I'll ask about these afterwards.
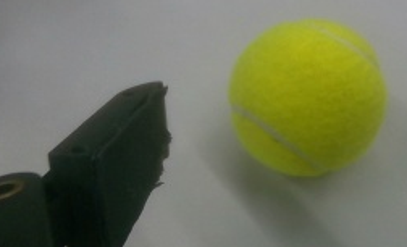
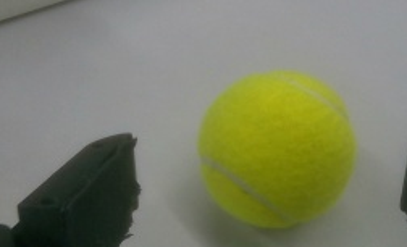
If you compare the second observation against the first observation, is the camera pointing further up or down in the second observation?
Up.
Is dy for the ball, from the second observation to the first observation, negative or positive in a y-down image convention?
Negative.
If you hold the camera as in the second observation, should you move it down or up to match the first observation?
Down.
